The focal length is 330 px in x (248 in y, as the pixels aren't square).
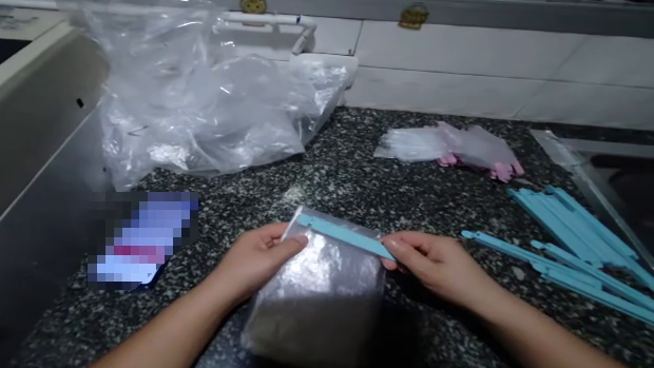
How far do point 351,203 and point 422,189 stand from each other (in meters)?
0.117

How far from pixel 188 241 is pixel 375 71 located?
1.612ft

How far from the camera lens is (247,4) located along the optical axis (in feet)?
1.602

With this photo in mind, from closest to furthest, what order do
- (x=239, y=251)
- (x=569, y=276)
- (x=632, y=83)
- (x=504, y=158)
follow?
(x=239, y=251) → (x=569, y=276) → (x=504, y=158) → (x=632, y=83)

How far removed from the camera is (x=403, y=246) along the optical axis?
0.328m

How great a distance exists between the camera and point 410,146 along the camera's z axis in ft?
1.878

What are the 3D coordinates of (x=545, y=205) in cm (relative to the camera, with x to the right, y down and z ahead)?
(30.2, 3.9, 51.7)

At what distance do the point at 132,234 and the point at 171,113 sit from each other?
23.3 centimetres

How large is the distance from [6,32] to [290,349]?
549 mm

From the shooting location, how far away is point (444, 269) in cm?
30.6

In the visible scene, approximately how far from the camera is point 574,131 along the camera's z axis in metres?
0.708

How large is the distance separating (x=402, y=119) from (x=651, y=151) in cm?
43.6

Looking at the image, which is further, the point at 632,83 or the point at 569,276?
the point at 632,83

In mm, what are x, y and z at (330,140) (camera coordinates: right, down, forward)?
(4, -101, 582)

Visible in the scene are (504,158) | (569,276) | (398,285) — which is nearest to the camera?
(398,285)

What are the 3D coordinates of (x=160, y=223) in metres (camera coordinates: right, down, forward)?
(-0.209, 0.066, 0.395)

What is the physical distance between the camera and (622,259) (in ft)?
1.510

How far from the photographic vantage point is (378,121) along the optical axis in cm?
64.5

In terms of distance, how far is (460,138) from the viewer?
21.45 inches

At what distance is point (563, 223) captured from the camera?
1.623ft

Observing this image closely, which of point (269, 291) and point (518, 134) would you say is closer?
point (269, 291)

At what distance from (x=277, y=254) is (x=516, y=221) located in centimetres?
36.1

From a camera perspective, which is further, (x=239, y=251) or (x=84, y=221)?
(x=84, y=221)
